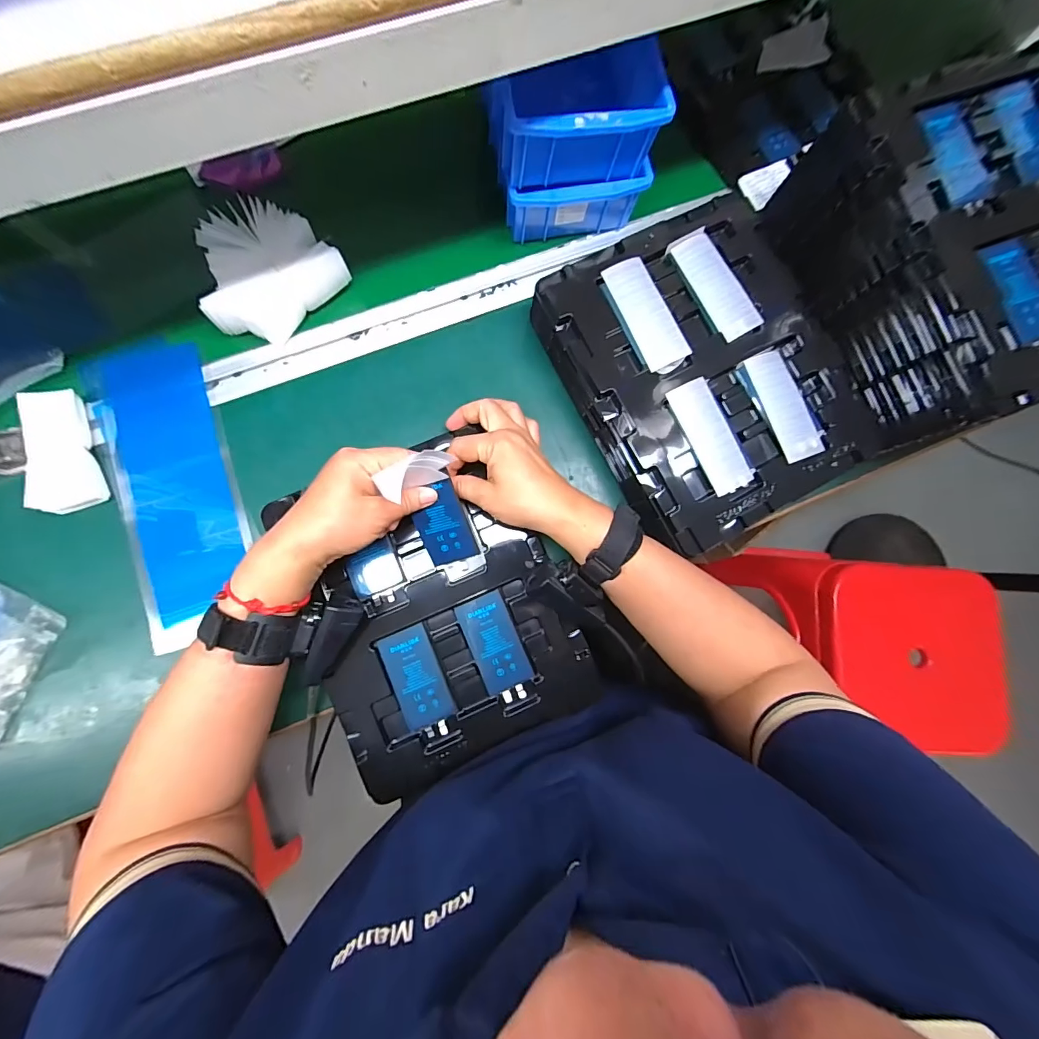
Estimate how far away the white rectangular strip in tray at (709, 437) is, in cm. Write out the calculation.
Edge pixels: (682, 384), (737, 490)
Real size: about 10.5 cm
Size in the image = sqrt((737 - 682)^2 + (490 - 384)^2) = 119 px
Focal length: about 440 px
Depth = focal length * real size / size in the image = 440 * 10.5 / 119 = 38.8 cm
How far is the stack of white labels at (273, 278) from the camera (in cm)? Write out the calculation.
Edge pixels: (209, 270), (349, 270)
Real size: about 12.6 cm
Size in the image = 349 - 209 = 140 px
Depth = focal length * real size / size in the image = 440 * 12.6 / 140 = 39.6 cm
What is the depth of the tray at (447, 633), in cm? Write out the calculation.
Edge pixels: (332, 712), (583, 580)
Real size: about 24.6 cm
Size in the image = sqrt((583 - 332)^2 + (712 - 580)^2) = 284 px
Depth = focal length * real size / size in the image = 440 * 24.6 / 284 = 38.1 cm
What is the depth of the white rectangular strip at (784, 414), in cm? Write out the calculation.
Edge pixels: (756, 354), (811, 457)
Real size: about 10.6 cm
Size in the image = sqrt((811 - 756)^2 + (457 - 354)^2) = 117 px
Depth = focal length * real size / size in the image = 440 * 10.6 / 117 = 39.9 cm
